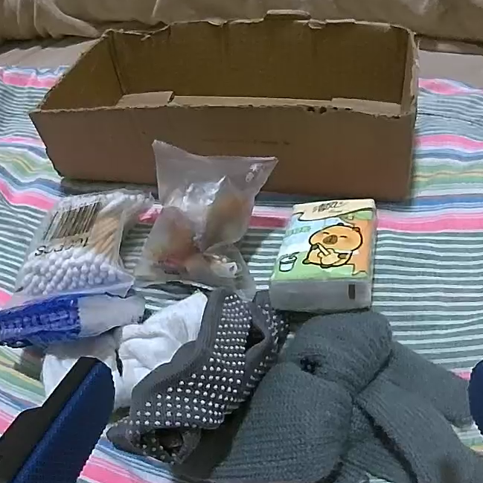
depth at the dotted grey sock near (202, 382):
15.3 cm
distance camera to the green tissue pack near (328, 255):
21.0 cm
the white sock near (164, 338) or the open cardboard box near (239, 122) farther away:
the open cardboard box
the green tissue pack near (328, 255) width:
4.5 cm
